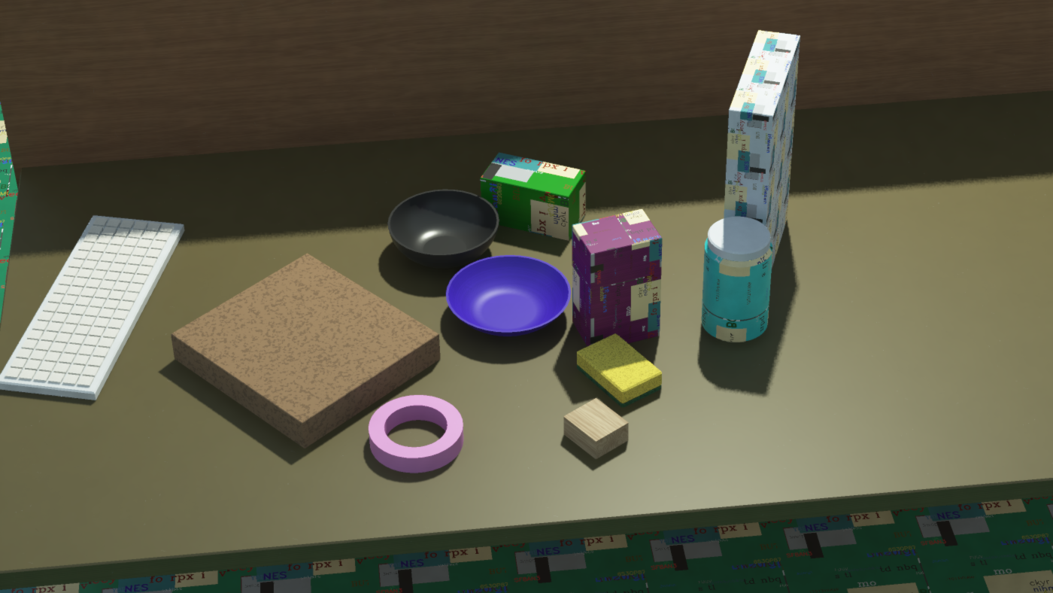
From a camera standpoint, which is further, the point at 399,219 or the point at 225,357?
the point at 399,219

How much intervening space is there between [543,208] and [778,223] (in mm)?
314

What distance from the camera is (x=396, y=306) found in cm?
279.9

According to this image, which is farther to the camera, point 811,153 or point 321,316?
point 811,153

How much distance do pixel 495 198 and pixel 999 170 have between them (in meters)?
0.716

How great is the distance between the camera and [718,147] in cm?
307.3

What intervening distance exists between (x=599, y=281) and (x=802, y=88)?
2.080ft

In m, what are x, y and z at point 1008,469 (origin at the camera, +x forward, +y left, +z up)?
(2.535, -0.569, -0.205)

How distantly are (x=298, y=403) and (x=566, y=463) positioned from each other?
331 millimetres

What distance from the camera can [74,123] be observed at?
3029 millimetres

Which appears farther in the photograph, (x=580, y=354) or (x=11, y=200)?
(x=11, y=200)

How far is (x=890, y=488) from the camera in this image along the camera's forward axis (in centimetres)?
251.5

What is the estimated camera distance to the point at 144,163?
3068 mm

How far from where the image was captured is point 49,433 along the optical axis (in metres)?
2.616

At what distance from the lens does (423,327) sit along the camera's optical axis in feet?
8.849

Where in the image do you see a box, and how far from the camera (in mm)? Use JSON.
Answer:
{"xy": [535, 195], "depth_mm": 2879}

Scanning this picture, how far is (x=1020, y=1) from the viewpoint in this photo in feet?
10.087

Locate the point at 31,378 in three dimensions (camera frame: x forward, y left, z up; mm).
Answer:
(2671, 616, -102)
